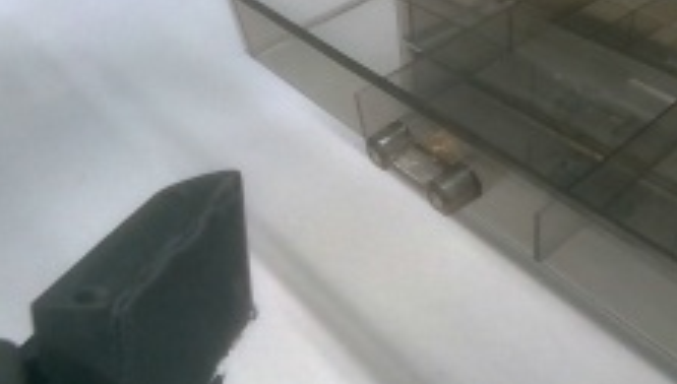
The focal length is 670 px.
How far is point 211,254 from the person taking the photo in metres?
0.08

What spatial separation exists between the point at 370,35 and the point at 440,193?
0.15 m

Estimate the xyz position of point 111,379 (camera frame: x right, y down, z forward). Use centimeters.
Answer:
(-2.1, 1.8, 6.7)

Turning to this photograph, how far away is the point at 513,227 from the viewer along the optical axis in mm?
161

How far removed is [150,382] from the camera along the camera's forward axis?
7.1 cm

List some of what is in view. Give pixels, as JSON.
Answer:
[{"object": "small clear handle", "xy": [422, 160]}]

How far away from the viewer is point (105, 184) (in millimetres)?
321

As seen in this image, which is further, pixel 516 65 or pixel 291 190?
pixel 291 190

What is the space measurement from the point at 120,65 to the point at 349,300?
0.759 feet

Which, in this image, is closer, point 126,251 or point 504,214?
point 126,251

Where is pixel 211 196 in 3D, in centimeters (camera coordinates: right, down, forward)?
(-1.6, 0.0, 8.7)

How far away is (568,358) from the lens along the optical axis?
0.705 feet

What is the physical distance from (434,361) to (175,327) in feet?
0.53

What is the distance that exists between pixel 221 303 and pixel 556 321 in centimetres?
17.0

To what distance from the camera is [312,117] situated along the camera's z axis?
13.33 inches

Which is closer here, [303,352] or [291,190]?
[303,352]

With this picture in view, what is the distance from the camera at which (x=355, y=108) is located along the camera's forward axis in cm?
20.4

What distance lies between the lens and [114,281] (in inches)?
2.75
